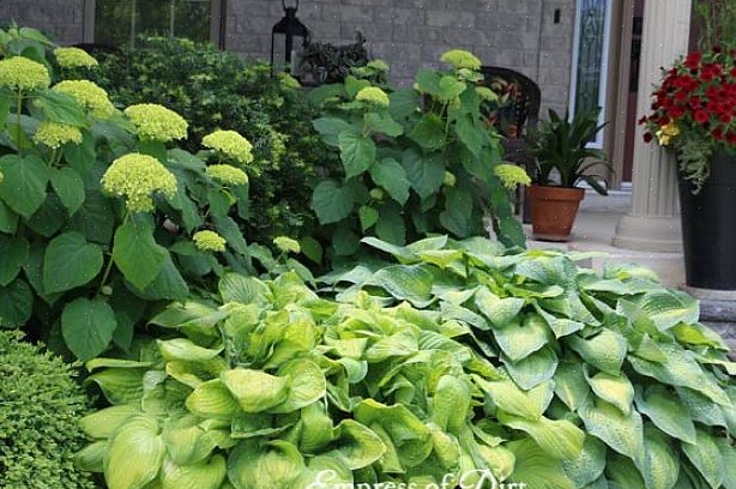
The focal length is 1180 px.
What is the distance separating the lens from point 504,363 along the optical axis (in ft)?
9.67

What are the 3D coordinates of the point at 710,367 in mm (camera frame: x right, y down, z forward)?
(956, 343, 3287)

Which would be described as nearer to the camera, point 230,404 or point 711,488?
point 230,404

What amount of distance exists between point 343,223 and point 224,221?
736 mm

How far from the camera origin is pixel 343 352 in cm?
266

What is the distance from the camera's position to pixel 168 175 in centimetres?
241

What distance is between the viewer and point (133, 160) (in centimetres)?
241

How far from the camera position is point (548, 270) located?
3187 mm

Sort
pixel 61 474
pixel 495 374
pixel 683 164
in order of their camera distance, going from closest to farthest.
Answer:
pixel 61 474 → pixel 495 374 → pixel 683 164

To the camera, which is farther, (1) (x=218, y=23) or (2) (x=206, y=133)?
(1) (x=218, y=23)

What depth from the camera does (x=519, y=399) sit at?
106 inches

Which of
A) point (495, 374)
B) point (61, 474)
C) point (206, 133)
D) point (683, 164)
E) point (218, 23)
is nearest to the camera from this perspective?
point (61, 474)

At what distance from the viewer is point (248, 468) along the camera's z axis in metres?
2.41

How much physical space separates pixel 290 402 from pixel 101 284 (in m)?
0.51

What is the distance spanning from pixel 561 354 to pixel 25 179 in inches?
55.2

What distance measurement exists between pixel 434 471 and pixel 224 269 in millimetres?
852

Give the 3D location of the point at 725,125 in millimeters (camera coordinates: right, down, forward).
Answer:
(1227, -409, 4039)

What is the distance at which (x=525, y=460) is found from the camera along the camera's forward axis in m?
2.72

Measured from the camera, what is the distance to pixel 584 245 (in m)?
5.02

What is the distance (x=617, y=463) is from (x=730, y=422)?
384 millimetres

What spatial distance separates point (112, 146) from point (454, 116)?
3.96 ft

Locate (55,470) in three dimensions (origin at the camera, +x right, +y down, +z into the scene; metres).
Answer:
(-0.61, 0.44, 2.29)
